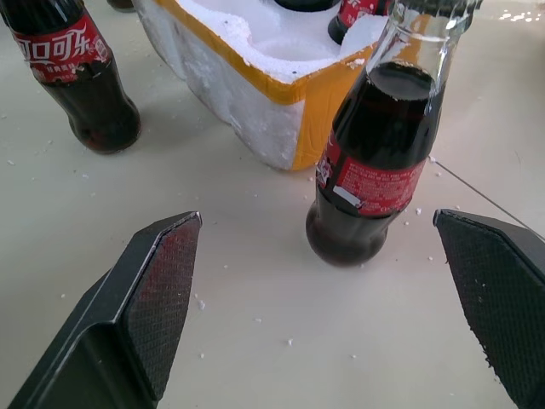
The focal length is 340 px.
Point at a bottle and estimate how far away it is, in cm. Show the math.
Pixel: (69, 55)
Edges: (42, 85), (109, 48)
Apparent size = √((109 − 42)² + (85 − 48)²) = 77 px
Actual size ≈ 5.2 cm
Depth = focal length × actual size ÷ apparent size = 340 × 5.2 ÷ 77 = 23.0 cm
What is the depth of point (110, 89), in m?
0.250
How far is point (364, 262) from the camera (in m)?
0.250
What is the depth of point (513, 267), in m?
0.068
